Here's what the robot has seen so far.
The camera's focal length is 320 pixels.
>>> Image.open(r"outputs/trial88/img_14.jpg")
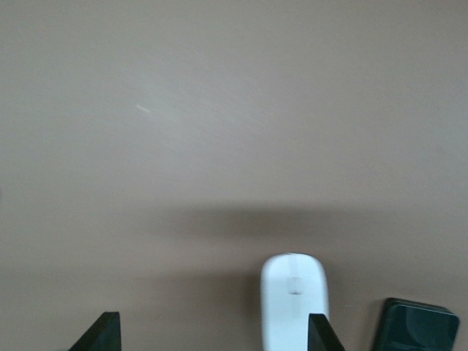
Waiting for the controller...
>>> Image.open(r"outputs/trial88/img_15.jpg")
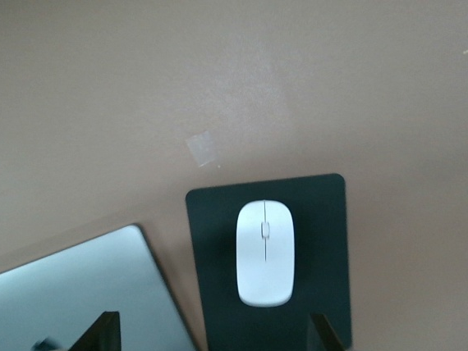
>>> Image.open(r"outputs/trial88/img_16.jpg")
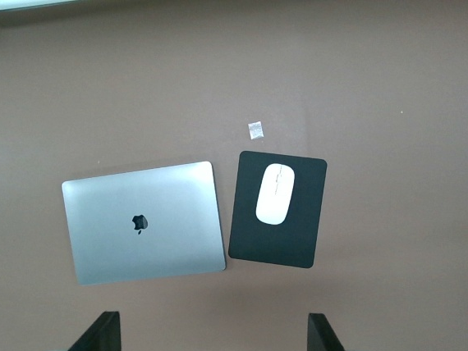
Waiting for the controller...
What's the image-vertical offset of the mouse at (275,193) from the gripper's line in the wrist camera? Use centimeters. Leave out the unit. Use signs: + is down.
-3.6
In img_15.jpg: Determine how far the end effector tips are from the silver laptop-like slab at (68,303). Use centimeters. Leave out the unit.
24.7
